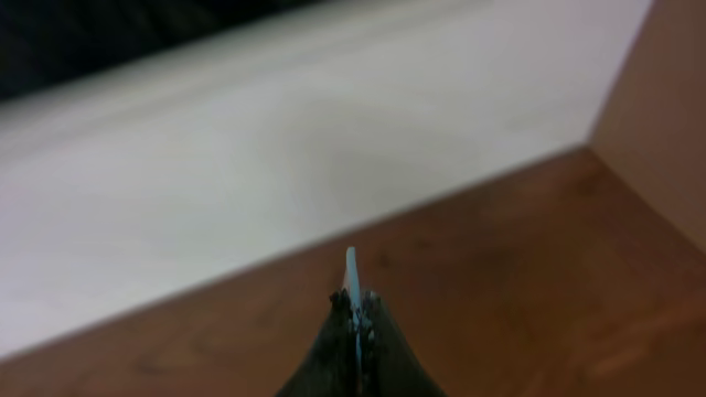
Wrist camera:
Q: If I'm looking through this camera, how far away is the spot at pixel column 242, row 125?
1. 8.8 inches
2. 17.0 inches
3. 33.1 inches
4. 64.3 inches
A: 2.
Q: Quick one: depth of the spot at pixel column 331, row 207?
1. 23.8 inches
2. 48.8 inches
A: 1.
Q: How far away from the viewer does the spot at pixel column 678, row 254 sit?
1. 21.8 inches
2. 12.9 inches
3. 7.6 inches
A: 1.
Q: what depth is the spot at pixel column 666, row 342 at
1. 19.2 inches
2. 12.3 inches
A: 1.
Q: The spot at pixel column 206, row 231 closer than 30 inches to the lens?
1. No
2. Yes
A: 2.
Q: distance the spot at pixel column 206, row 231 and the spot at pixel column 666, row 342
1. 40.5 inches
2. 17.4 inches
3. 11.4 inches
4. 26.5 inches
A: 4.
